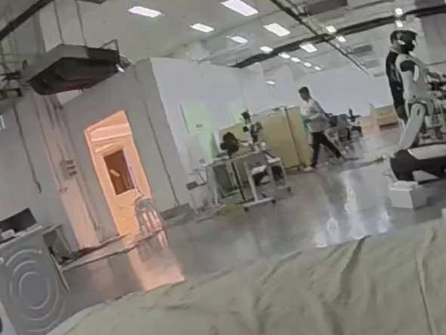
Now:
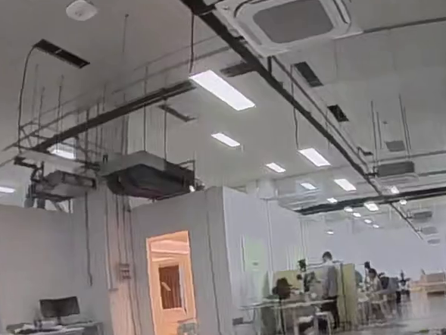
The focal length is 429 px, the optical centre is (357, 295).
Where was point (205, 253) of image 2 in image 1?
[146, 128]
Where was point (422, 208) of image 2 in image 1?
[362, 41]
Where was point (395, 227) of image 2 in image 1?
[337, 66]
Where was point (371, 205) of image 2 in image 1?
[308, 46]
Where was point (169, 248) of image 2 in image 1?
[110, 134]
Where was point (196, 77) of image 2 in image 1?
out of view
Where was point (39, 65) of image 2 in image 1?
out of view
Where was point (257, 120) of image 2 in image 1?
out of view
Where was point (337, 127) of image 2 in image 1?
out of view
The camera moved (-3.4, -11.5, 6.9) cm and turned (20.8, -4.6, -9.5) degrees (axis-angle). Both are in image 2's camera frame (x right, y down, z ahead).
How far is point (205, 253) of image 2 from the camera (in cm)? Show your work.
Same point in image 1: (146, 128)
Lens distortion: too large to triangulate
Depth ≈ 724.5 cm
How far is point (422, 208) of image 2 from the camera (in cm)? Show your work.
Same point in image 1: (362, 41)
Lens distortion: too large to triangulate
Depth ≈ 746.9 cm
